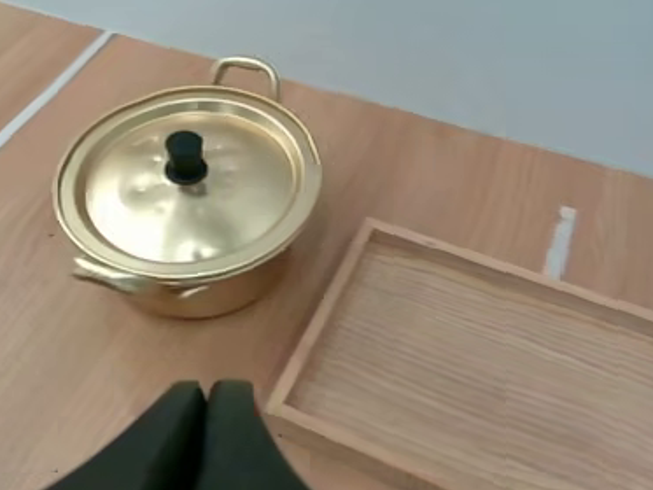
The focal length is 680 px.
How far is pixel column 433, row 265 from me, looking through this camera (millimeters)?
464
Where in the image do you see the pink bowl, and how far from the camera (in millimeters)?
no pink bowl in this image
Give me the depth of pixel column 354, row 342. Measure in millimeters.
425
Locate the black knob and estimate the distance from the camera (millimeters).
column 186, row 156, 401 mm
How far away does the wooden tray at column 531, row 417 sit from the point where this was shot (millimeters)?
397
